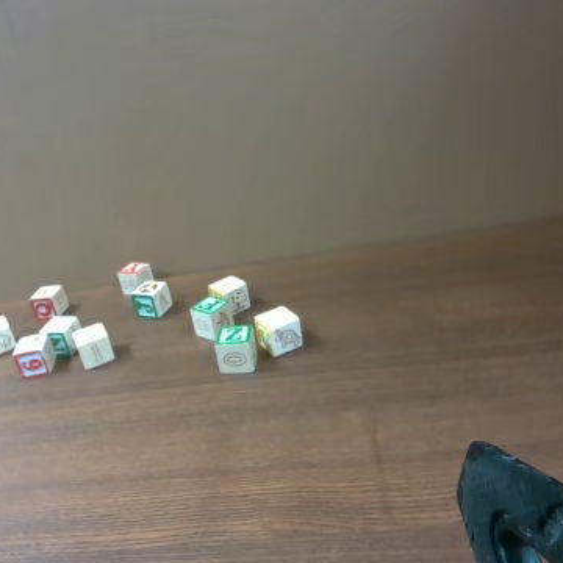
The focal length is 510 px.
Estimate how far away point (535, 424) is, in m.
0.322
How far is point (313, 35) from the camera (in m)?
0.518
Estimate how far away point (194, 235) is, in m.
0.624
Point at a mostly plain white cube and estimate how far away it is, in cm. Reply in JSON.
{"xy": [93, 343], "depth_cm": 47.7}
